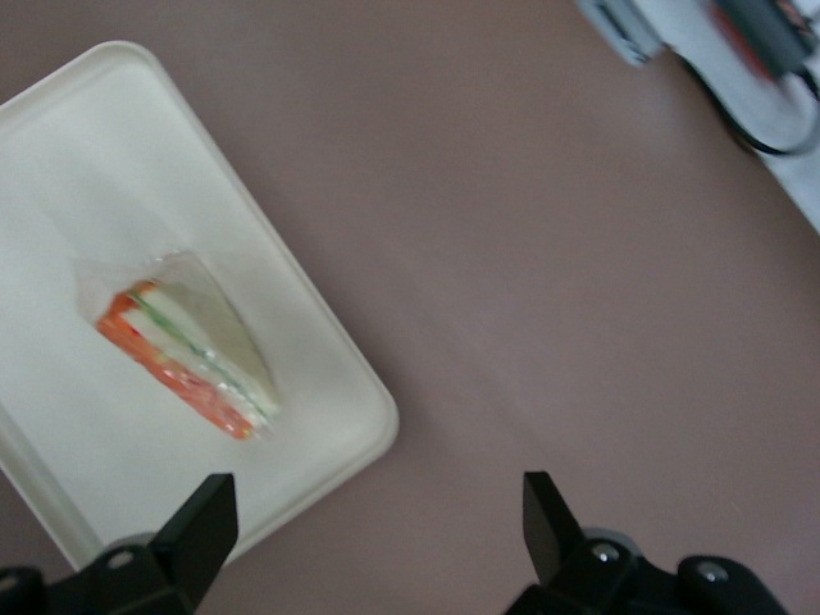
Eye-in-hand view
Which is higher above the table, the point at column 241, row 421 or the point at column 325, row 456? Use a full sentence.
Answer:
The one that's higher is the point at column 241, row 421.
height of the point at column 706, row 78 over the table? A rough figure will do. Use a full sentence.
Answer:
The point at column 706, row 78 is 0.02 m above the table.
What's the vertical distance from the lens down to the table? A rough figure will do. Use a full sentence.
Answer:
The camera is 0.39 m above the table.
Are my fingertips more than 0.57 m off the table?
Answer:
no
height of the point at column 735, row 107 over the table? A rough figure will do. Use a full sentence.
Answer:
Measured up from the table, the point at column 735, row 107 is at 0.02 m.
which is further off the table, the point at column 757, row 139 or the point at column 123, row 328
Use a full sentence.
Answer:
Of the point at column 757, row 139 and the point at column 123, row 328, the point at column 123, row 328 is higher.
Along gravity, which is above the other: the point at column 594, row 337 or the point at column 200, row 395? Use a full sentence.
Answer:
Of the point at column 594, row 337 and the point at column 200, row 395, the point at column 200, row 395 is higher.
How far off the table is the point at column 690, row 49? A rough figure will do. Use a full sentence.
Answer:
The point at column 690, row 49 is 0.02 m above the table.
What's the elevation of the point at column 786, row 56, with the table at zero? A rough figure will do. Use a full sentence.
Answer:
Relative to the table, the height of the point at column 786, row 56 is 0.05 m.
